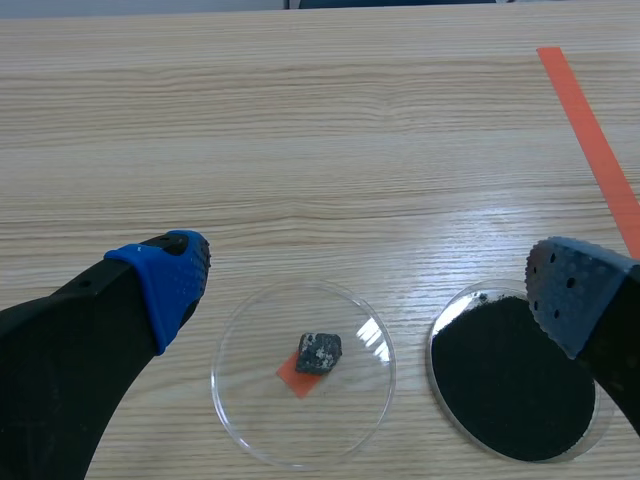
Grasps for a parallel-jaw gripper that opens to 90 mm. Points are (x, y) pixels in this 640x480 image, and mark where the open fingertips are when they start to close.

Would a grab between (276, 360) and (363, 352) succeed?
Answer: Yes

